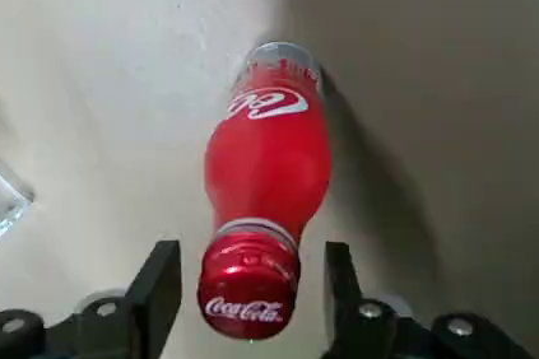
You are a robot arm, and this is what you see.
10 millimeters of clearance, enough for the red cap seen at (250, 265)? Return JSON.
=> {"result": false}
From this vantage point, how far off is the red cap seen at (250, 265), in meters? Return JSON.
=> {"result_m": 0.124}
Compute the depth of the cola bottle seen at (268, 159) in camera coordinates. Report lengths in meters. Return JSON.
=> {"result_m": 0.165}
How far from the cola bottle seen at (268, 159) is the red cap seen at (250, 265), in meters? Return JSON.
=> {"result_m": 0.047}
